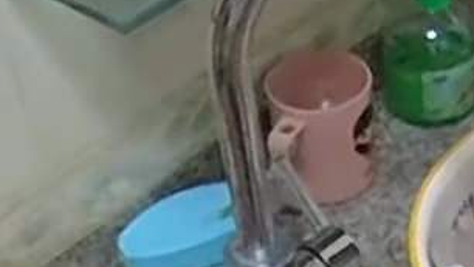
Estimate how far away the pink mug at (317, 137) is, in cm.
81.0
